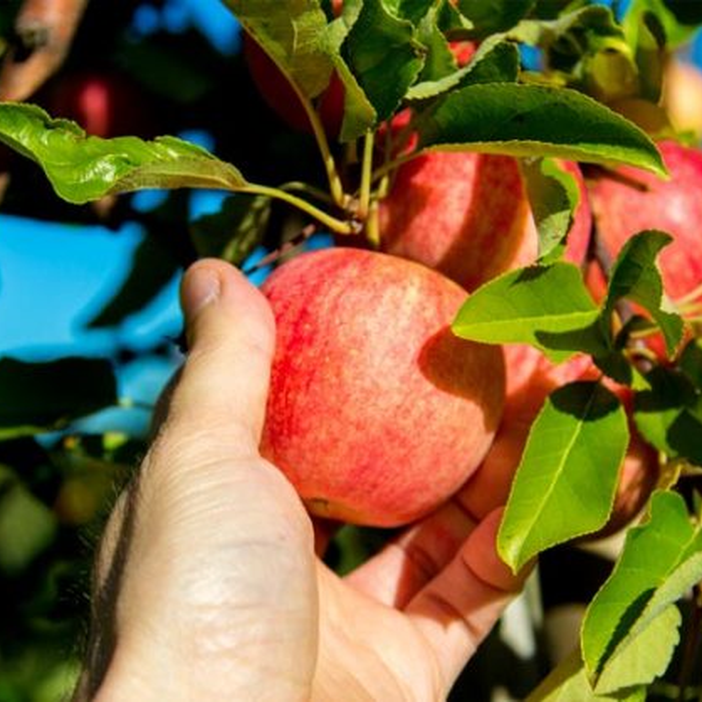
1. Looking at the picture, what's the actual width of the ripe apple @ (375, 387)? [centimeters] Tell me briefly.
7.6 centimetres
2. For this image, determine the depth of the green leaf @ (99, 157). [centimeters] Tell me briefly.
45.6 centimetres from the camera.
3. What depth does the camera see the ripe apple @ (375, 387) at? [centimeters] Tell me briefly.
Estimated at 50.0 centimetres.
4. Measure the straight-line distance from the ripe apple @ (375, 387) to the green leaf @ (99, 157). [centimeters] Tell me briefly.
Roughly 9.8 centimetres.
